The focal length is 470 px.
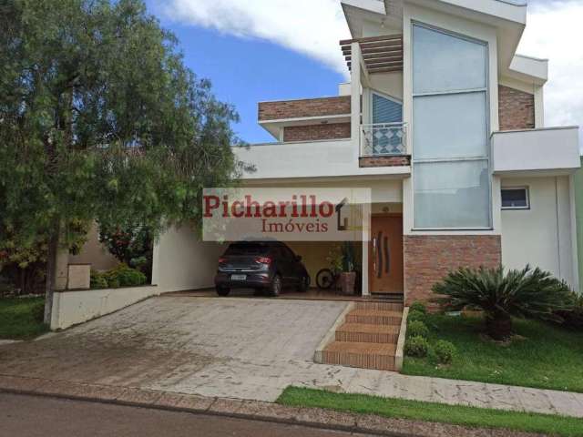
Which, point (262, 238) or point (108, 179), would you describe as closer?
point (108, 179)

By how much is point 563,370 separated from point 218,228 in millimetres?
6497

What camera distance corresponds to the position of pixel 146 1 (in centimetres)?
754

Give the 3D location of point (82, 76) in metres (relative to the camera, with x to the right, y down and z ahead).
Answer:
(-3.01, -2.04, 6.78)

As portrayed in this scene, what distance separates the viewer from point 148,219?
7.26 m

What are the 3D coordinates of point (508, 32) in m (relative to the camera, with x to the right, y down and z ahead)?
(5.06, -4.34, 10.95)

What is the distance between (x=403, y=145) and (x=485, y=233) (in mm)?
2790

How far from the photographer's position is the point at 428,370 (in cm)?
727

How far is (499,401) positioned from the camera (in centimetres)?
606

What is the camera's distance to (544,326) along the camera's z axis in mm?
9430

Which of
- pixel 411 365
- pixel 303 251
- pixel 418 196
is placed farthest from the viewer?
pixel 303 251

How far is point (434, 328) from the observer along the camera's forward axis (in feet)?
30.1

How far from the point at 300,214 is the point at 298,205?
2.15 metres

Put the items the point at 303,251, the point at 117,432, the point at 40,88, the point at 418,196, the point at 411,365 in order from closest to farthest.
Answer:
the point at 117,432, the point at 40,88, the point at 411,365, the point at 418,196, the point at 303,251

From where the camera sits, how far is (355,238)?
1452cm

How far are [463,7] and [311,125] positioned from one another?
635 cm

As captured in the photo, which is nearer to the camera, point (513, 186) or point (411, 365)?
point (411, 365)

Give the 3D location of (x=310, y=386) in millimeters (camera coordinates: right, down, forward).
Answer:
(255, 2295, 6422)

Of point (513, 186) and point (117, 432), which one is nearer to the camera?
point (117, 432)

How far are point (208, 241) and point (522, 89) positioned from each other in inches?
412

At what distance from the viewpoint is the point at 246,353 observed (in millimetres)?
8031

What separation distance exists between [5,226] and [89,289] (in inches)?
143

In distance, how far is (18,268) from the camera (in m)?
13.3
